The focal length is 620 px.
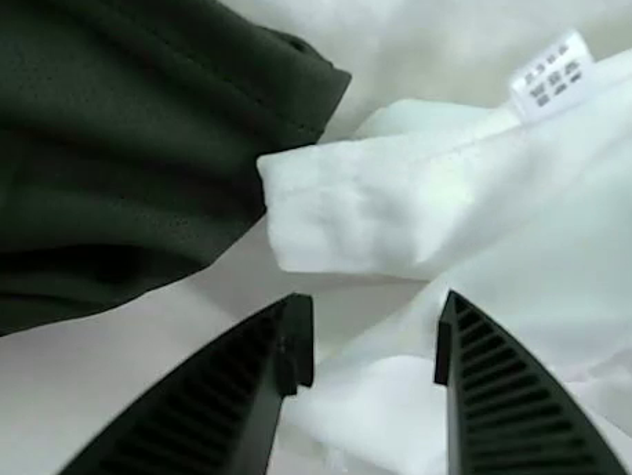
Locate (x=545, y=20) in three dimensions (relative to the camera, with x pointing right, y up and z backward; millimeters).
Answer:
(47, 45, -126)

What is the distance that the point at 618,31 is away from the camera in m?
0.13

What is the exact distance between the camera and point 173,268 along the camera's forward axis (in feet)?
0.46

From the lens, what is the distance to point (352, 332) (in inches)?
7.01

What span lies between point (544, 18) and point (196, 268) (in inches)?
3.61

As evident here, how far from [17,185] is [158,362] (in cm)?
7.4

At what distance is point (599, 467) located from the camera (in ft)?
0.27

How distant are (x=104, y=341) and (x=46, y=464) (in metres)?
0.06

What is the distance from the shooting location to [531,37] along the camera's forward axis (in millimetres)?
129

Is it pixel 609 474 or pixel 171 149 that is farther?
pixel 171 149

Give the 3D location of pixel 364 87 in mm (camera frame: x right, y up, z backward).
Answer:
(11, 32, -133)

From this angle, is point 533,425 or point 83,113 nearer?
point 533,425

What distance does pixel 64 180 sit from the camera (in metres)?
0.13

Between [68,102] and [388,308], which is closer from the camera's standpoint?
[68,102]

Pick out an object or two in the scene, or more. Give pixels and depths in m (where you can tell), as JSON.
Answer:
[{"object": "dark shirt", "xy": [68, 130], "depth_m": 0.120}, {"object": "small white label", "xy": [549, 76]}]

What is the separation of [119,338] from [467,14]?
122mm

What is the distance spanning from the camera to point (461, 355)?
10.7 cm

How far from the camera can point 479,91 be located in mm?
135
